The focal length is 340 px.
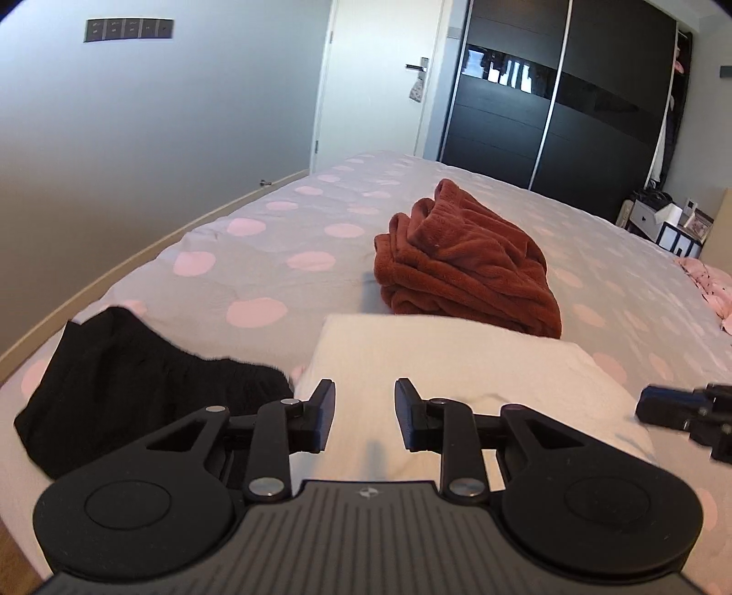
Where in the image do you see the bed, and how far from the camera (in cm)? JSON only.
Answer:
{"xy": [275, 256], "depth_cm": 52.6}

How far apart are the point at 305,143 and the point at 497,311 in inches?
94.98

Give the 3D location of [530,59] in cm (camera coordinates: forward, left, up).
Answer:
(169.3, -111.2, 169.0)

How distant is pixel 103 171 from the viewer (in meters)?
0.907

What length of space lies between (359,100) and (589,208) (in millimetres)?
1885

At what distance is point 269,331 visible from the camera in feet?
1.265

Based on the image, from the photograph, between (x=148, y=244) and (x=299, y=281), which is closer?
(x=299, y=281)

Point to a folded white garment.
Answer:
[458,366]

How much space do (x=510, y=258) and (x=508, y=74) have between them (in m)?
2.254

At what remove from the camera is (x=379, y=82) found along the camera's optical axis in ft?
6.802

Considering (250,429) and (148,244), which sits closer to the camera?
(250,429)

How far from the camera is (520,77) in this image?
1.794 meters

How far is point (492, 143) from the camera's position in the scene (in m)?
2.123

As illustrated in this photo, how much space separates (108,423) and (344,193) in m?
0.767

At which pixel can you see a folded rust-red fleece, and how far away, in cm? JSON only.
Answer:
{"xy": [462, 266], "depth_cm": 37.4}

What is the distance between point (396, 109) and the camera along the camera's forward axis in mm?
2155

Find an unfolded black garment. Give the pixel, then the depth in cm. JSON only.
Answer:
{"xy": [115, 380], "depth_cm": 24.2}

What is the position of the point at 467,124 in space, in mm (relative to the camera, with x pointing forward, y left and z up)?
(2107, -704, 1284)

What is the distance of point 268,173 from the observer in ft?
6.696

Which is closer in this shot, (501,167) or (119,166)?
(119,166)

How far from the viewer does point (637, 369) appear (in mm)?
430
